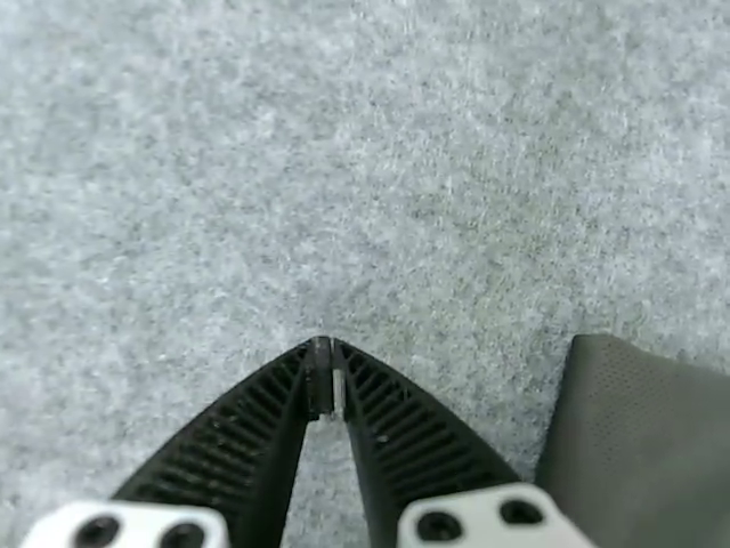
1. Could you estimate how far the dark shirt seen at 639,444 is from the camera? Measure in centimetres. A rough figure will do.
About 13cm.
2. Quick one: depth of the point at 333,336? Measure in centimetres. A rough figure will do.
Roughly 12cm.
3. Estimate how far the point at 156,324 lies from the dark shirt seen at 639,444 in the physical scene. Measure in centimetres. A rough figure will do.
About 12cm apart.
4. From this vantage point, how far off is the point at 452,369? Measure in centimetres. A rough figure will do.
About 13cm from the camera.
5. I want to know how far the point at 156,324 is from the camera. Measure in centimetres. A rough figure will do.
The camera is 12cm from the point at 156,324.
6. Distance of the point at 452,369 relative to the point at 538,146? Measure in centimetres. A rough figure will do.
Estimated: 6cm.
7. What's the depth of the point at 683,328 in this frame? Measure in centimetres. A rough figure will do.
14cm, roughly.
